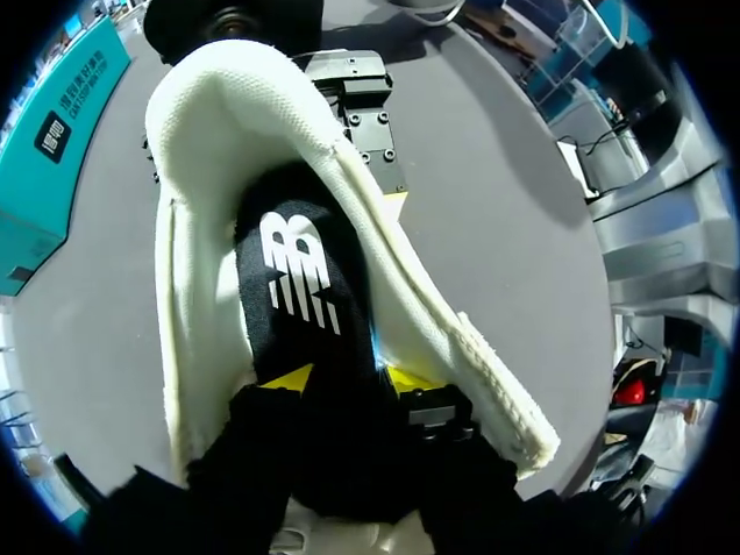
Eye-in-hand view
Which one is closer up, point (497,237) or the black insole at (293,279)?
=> black insole at (293,279)
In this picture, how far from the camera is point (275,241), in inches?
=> 4.2
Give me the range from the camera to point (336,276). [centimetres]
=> 10.8
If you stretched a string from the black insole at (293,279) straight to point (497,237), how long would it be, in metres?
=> 0.157
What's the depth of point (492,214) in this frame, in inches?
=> 7.1
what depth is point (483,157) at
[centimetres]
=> 18.9
